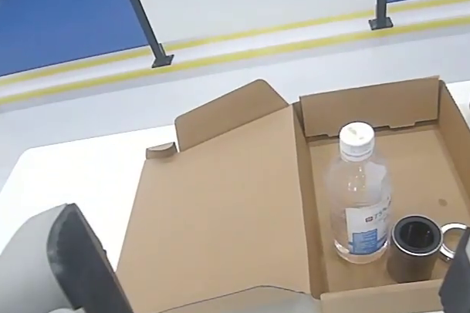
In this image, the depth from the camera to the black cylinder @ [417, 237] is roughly 15 inches.
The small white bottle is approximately 2 inches in width.
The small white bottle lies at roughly 13 inches from the camera.
